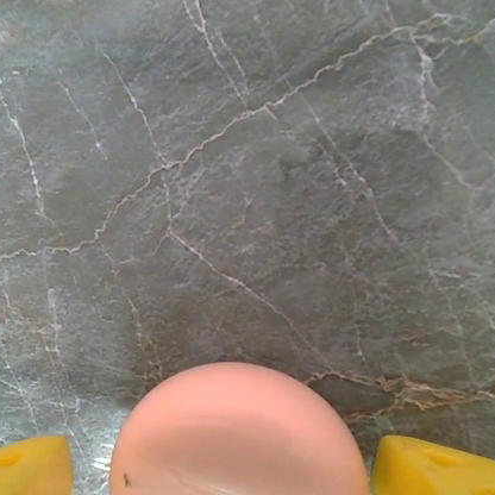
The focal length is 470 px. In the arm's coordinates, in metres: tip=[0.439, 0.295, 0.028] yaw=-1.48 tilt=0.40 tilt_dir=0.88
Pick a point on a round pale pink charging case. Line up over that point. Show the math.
Round pale pink charging case: at (240, 469)
Where the gripper would land: (224, 456)
Offset right in the picture ~ 0.007 m
Offset up in the picture ~ 0.006 m (measured parallel to the ground, though from here the point appears below the landing spot)
Picture right, in the arm's axes = (cos(yaw), sin(yaw)) = (cos(-1.48), sin(-1.48)) = (0.091, -0.996)
Picture up, in the arm's axes = (-sin(yaw), cos(yaw)) = (0.996, 0.091)
Move = offset right * picture right + offset up * picture up = 0.007 * (0.091, -0.996) + 0.006 * (0.996, 0.091) = (0.007, -0.006) m
Goal = tip + move = (0.439, 0.295) + (0.007, -0.006) = (0.446, 0.289) m
Length of the move = sqrt(0.007**2 + (-0.006)**2) = 0.009 m
Lined up before moving (within 0.02 m)? 0.009 < 0.02, so yes
